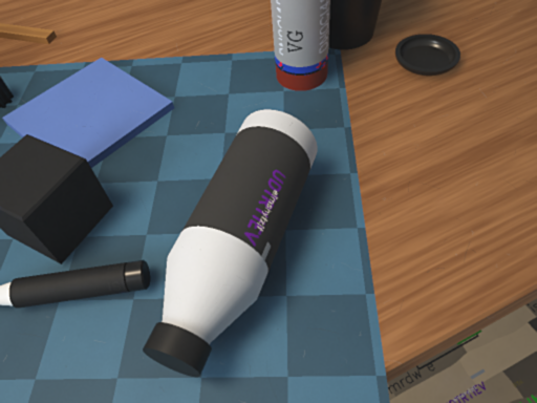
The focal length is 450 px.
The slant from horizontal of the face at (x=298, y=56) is 90 degrees.
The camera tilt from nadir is 37 degrees.
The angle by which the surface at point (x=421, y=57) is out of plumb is 90 degrees.
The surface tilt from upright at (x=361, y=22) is 7 degrees.
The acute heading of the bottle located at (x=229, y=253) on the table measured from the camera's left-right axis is 70 degrees.
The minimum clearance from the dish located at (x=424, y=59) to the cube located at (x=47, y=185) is 9.7 in.
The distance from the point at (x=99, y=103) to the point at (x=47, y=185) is 5.0 in.
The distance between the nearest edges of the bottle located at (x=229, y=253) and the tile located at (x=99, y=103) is 3.4 in.
